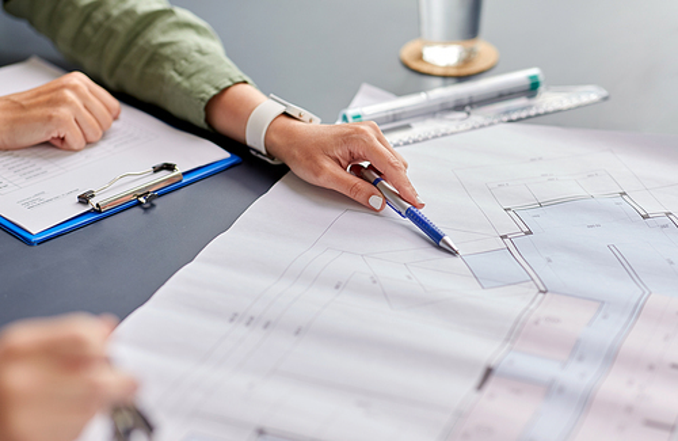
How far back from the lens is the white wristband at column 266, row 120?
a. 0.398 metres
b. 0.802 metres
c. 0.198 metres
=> b
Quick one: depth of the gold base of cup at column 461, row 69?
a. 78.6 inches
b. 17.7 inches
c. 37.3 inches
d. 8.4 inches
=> c
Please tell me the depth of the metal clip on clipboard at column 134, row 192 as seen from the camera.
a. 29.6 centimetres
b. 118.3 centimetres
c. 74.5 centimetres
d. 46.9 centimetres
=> c
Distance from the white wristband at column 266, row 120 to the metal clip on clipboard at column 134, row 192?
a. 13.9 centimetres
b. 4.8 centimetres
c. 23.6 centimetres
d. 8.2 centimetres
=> a
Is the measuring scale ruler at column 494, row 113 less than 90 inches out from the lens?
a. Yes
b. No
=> a
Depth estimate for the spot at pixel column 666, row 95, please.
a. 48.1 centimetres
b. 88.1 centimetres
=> b
